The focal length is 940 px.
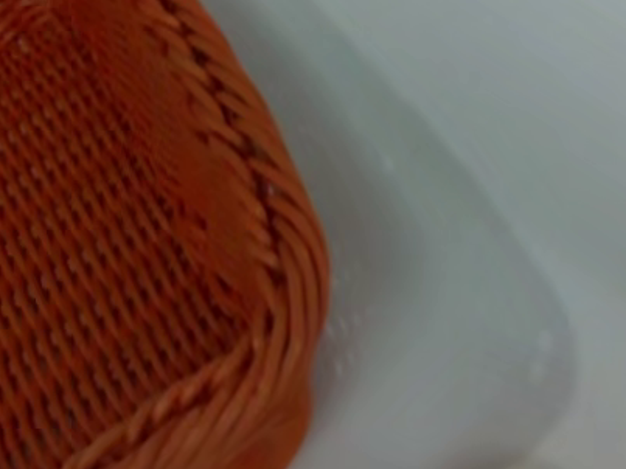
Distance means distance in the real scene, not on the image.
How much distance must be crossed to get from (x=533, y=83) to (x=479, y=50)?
24 millimetres

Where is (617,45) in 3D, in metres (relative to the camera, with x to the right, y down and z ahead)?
(0.092, -0.057, 0.289)

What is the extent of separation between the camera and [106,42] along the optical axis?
0.33 meters

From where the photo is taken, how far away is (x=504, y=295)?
0.861 feet

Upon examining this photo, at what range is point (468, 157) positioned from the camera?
289 millimetres

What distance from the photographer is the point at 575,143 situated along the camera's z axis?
0.912ft

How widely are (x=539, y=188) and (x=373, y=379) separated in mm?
73

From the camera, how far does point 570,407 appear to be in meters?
0.24

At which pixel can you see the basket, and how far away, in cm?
(8, 222), 34.2 cm

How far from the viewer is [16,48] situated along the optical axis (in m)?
0.38

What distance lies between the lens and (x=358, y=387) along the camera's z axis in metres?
0.27

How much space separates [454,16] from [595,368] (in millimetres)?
134

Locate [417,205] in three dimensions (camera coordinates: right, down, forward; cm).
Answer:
(3.2, -0.9, 28.8)

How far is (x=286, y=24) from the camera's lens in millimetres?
348

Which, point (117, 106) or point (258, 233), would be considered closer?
point (258, 233)

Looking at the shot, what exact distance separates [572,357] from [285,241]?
98 mm

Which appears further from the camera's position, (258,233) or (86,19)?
(86,19)
